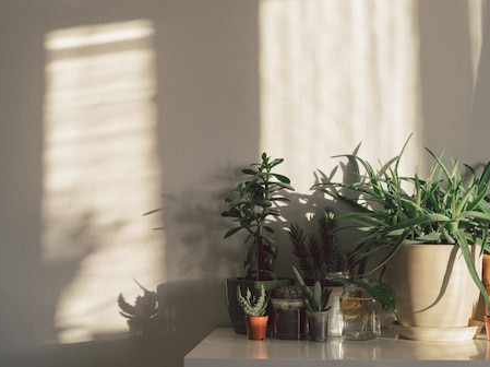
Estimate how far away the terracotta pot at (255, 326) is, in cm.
183.9
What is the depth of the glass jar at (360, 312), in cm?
182.0
